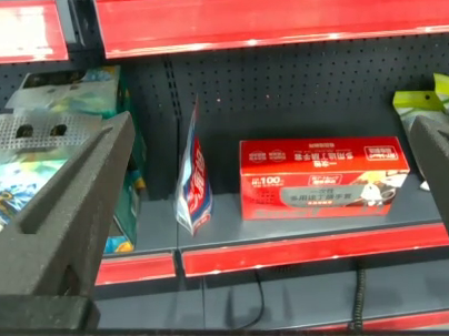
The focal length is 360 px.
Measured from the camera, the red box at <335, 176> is 51.4 cm away.
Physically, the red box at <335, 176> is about 23.3 cm in length.
